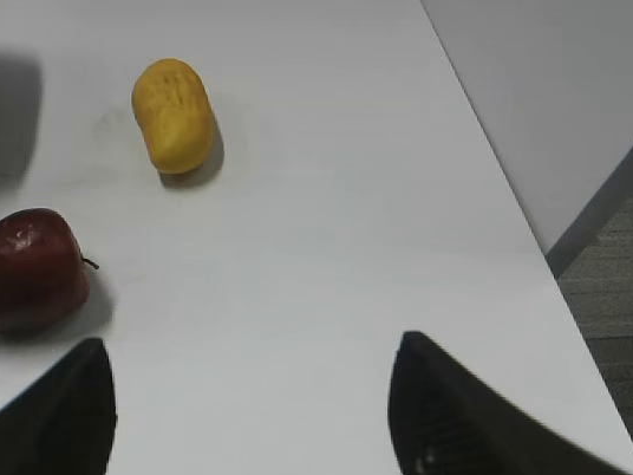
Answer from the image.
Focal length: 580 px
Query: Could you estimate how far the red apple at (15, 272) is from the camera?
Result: 352 mm.
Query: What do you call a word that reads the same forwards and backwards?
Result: A palindrome
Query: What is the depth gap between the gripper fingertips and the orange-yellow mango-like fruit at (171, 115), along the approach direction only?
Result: 377 mm.
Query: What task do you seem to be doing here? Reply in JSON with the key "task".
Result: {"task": "probably picking up or moving items from a white tabletop"}
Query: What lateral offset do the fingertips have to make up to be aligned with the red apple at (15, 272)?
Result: Left by 142 mm.
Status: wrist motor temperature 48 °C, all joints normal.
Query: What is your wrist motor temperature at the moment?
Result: 48 °C
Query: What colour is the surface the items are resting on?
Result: The surface is white.
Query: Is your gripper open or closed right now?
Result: It looks open
